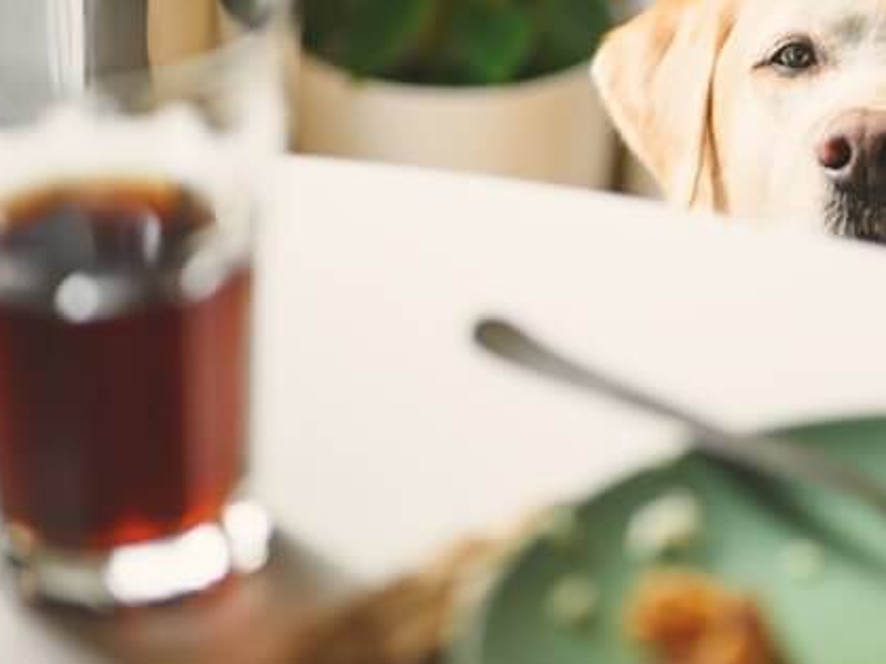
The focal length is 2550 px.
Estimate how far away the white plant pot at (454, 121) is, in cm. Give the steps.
Edge pixels: (291, 92), (613, 131)
Actual size ≈ 31.5 cm
Size in the image = √((613 - 291)² + (131 - 92)²) = 324 px
Distance from the camera = focal length · actual size / size in the image = 2550 · 31.5 / 324 = 247.9 cm
